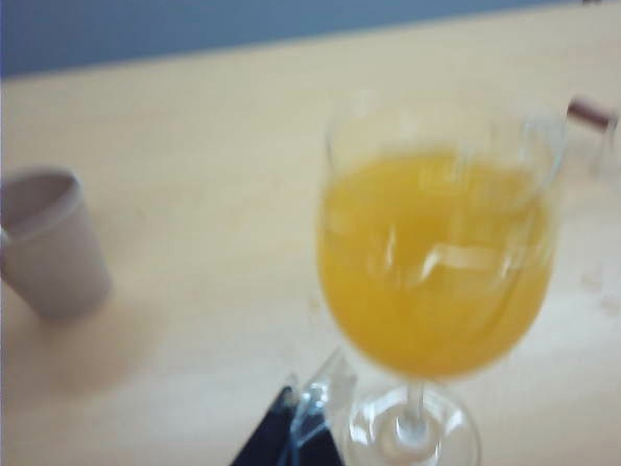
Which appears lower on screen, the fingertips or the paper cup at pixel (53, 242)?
the fingertips
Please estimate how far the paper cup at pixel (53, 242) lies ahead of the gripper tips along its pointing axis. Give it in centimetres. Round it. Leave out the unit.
18
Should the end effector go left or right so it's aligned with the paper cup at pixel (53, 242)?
left
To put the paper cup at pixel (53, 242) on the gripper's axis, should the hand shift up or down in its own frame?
down
